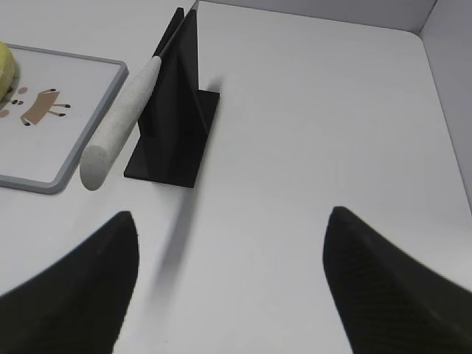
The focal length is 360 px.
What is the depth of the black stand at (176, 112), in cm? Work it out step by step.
Actual size ≈ 17.8 cm
Endpoints: (159, 181), (197, 36)
Size in pixels = √((197 - 159)² + (181 - 36)²) = 150 px
Distance = focal length × actual size / size in pixels = 360 × 17.8 / 150 = 42.7 cm
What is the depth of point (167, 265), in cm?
34.7
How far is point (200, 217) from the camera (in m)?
0.380
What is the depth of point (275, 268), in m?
0.352
